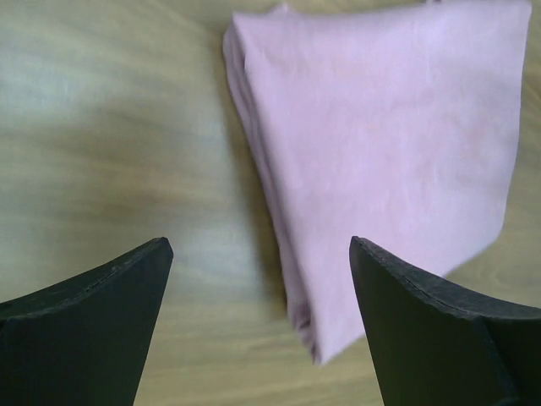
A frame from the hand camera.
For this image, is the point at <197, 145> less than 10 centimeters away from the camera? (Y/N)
N.
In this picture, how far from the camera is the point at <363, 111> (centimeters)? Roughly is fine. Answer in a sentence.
The point at <363, 111> has a depth from the camera of 22 centimeters.
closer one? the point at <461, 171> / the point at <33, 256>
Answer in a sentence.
Between the point at <461, 171> and the point at <33, 256>, the one more in the foreground is the point at <33, 256>.
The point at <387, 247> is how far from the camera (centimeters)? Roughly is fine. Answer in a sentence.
Seen from the camera, the point at <387, 247> lies at a depth of 25 centimeters.
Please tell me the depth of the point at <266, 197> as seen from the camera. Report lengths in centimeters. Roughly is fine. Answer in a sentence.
The point at <266, 197> sits 22 centimeters from the camera.
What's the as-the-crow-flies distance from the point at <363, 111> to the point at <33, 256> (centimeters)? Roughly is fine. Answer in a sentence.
In the real scene, the point at <363, 111> and the point at <33, 256> are separated by 21 centimeters, point to point.
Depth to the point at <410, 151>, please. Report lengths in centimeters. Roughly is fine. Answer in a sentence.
The depth of the point at <410, 151> is 24 centimeters.
